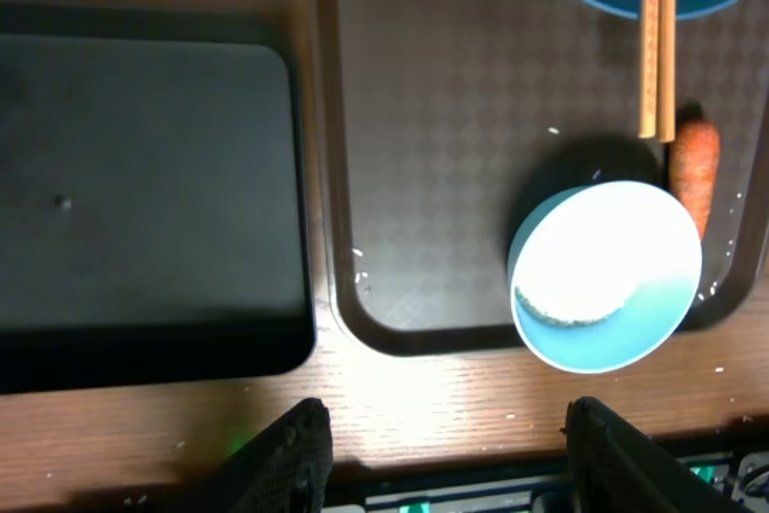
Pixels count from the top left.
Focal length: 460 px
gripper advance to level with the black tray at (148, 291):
16.4 cm
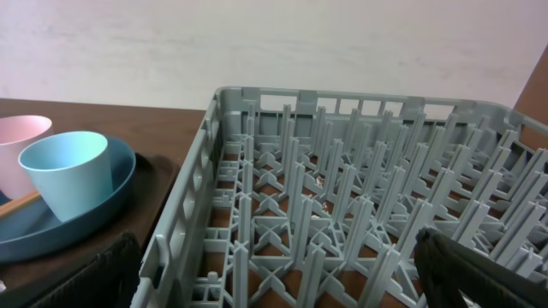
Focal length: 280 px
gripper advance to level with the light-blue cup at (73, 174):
15.7 cm
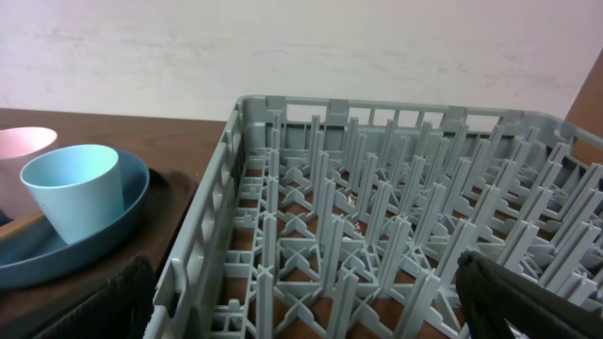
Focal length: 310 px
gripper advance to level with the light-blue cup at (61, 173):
19.8 cm
